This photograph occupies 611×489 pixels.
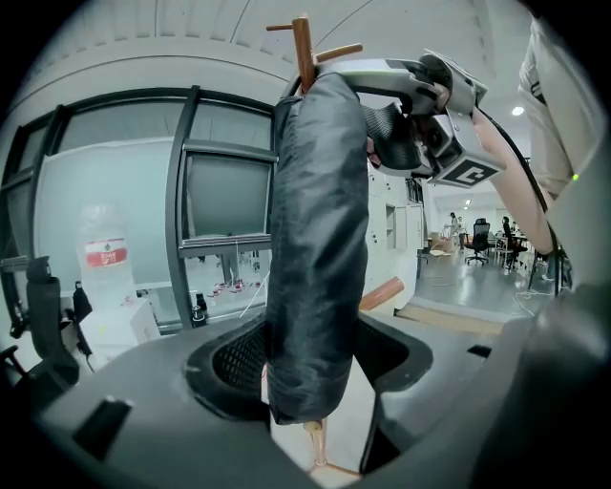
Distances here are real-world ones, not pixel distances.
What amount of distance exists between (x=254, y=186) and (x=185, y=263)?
97.1cm

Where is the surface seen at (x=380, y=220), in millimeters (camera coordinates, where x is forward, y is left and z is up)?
(1092, -597, 181)

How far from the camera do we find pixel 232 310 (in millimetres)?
1336

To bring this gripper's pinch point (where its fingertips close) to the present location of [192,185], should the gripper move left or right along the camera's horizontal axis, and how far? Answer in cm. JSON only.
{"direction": "left", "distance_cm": 100.9}

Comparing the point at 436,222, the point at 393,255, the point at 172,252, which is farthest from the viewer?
the point at 436,222

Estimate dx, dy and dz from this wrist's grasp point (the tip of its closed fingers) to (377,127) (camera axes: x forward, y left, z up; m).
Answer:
(0.006, -0.064, 0.171)

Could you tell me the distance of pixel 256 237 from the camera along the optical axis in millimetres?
1308

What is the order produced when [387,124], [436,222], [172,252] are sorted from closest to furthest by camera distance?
[387,124] → [172,252] → [436,222]

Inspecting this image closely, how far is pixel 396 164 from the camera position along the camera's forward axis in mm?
132

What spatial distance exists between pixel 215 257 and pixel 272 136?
59.32 inches

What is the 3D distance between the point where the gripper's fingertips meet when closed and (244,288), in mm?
1955

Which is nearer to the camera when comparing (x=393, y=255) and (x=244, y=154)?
(x=244, y=154)

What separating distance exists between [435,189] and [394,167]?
23.760ft

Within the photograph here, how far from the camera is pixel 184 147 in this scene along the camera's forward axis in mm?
818

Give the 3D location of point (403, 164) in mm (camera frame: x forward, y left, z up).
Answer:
(128, -104, 84)

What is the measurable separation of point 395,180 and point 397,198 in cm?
19.9

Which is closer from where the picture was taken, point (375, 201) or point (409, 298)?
point (375, 201)

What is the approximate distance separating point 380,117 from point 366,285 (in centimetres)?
104.7

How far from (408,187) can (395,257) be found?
3.777 meters

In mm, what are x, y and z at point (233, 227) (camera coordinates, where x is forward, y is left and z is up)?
(1325, 723, 144)

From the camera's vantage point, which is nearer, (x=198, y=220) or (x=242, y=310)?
(x=198, y=220)

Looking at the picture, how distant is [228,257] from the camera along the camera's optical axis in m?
1.495

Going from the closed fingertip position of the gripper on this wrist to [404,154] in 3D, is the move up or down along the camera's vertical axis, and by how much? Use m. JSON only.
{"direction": "up", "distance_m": 0.146}

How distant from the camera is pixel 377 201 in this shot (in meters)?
1.064

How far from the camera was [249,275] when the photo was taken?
1.812 meters

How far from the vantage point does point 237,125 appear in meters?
1.196

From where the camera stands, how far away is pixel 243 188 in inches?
50.81
